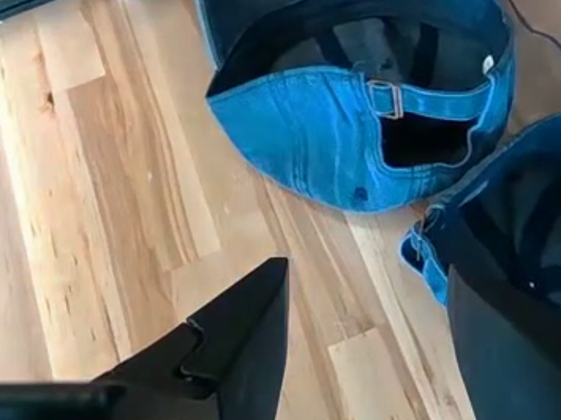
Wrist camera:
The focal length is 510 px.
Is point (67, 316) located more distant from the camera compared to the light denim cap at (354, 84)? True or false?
true

